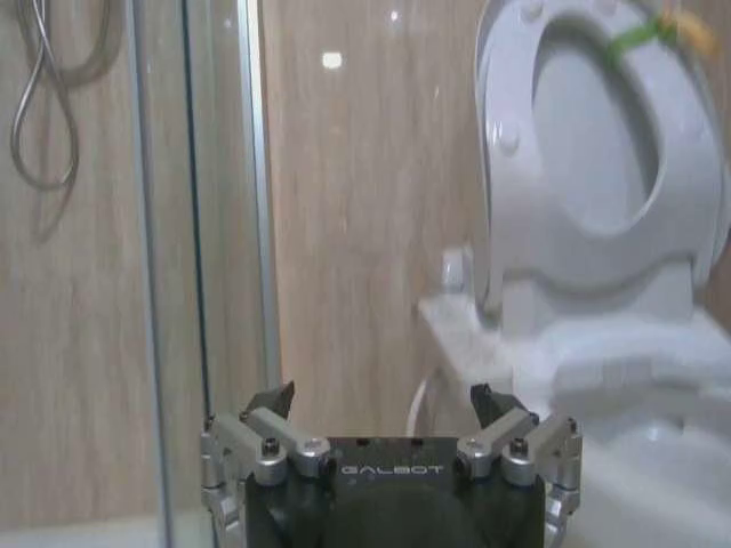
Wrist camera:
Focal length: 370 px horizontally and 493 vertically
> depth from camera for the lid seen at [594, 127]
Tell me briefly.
About 66.7 cm from the camera.
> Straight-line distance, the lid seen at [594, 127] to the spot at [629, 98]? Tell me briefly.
6.4 cm
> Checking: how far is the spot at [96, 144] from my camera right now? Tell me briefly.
85.7 cm, roughly.
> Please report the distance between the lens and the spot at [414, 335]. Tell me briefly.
About 93.1 cm from the camera.
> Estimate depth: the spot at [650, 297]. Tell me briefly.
Estimated at 61.7 cm.
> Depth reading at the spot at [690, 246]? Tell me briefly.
I'd say 60.2 cm.
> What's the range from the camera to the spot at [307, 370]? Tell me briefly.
I'd estimate 91.4 cm.
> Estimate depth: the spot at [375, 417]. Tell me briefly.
Depth: 93.5 cm.
